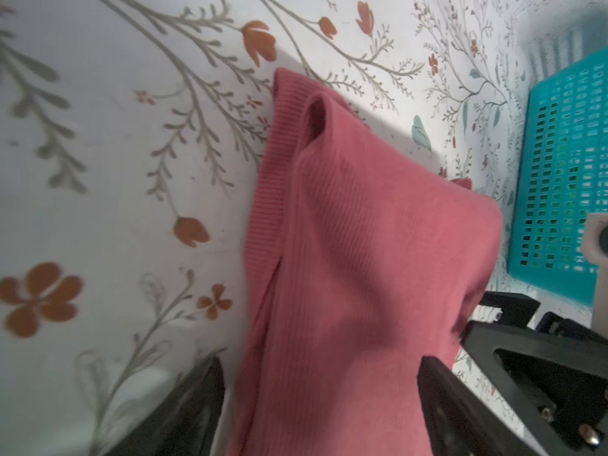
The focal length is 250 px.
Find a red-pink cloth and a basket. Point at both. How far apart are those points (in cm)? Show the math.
Red-pink cloth: at (372, 254), depth ≈ 10.4 cm
Basket: at (579, 124), depth ≈ 31.4 cm
Difference across the image ≈ 32.2 cm
Depth difference = 31.4 - 10.4 = 21.0 cm
Total distance = √(difference across the image² + depth difference²) = √(32.2² + 21.0²) = 38.4 cm
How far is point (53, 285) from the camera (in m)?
0.067
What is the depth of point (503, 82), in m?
0.300
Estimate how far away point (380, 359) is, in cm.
11.8
